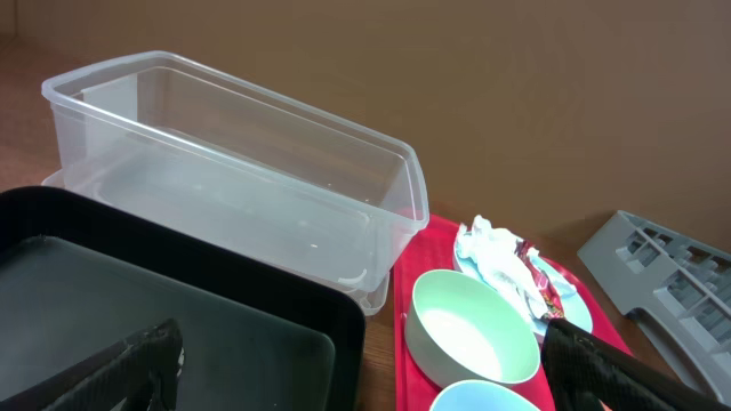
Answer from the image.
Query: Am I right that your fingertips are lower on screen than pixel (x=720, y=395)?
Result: no
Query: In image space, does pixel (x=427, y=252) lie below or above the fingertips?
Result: above
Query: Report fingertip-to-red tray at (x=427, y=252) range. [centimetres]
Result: 38 centimeters
